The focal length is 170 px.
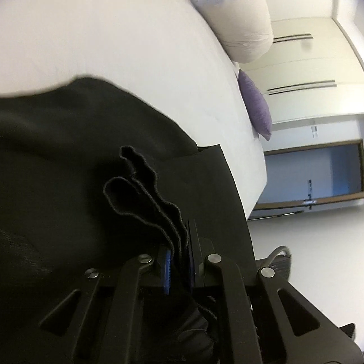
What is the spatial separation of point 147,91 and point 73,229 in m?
0.23

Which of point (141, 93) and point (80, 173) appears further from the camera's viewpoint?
point (141, 93)

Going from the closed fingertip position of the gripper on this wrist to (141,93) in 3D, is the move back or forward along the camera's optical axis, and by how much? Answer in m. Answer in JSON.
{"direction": "forward", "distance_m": 0.107}

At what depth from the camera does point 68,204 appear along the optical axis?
10.2 centimetres

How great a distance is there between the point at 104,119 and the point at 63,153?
4.7 centimetres

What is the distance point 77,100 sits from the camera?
0.368 feet

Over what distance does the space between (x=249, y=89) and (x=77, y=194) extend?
1106 mm

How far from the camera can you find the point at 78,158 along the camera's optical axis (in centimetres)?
11.1

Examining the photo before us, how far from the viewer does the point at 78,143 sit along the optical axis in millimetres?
110

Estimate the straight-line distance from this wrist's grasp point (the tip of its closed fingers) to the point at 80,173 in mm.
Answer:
89

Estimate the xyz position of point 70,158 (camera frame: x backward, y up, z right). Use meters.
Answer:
(-0.106, 0.017, -0.080)

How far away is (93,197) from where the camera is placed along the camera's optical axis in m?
0.12

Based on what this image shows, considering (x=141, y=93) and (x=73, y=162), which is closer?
(x=73, y=162)

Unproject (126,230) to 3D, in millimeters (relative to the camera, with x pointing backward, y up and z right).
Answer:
(-123, -36, -42)

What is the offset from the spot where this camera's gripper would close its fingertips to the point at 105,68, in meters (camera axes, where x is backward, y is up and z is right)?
(-0.046, 0.185, -0.101)

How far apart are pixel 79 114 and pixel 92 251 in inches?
4.10

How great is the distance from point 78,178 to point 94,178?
1.3cm

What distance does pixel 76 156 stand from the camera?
110 mm

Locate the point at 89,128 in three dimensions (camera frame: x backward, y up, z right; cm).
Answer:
(-11.8, 4.2, -7.2)

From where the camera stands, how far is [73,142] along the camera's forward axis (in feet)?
0.35

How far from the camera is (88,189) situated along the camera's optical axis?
116 millimetres

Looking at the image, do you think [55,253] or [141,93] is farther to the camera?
[141,93]

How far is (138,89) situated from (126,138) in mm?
132

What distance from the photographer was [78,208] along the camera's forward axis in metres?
0.11
